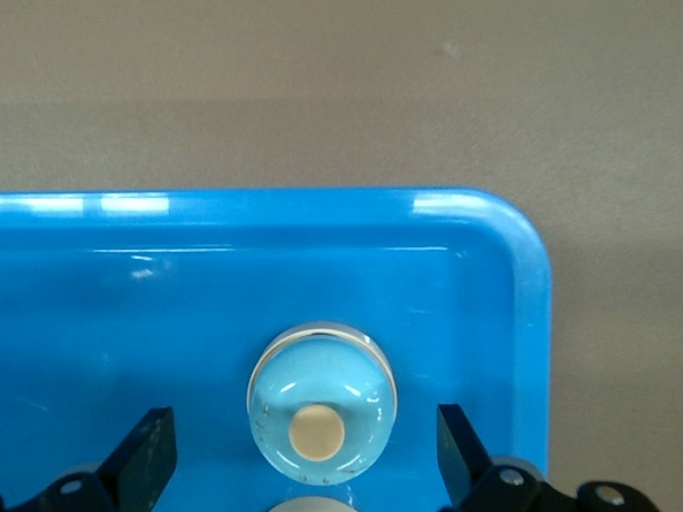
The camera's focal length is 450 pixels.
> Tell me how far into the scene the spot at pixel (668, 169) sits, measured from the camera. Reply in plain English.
From the viewpoint of this photo, the spot at pixel (668, 169) is 195 millimeters away.
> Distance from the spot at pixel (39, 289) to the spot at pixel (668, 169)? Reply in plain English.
The spot at pixel (668, 169) and the spot at pixel (39, 289) sit about 286 millimeters from each other.
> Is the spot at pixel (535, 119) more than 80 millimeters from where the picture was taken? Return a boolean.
True
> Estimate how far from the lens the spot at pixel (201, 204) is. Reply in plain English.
Along the camera's viewing axis, the spot at pixel (201, 204) is 166 millimeters out.
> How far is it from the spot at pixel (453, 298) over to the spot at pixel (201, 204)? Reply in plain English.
Measured point to point, the spot at pixel (453, 298) and the spot at pixel (201, 204) are 113 millimeters apart.
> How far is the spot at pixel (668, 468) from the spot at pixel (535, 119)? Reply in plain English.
Going straight from the spot at pixel (668, 468) to the spot at pixel (535, 119) covers 169 millimeters.
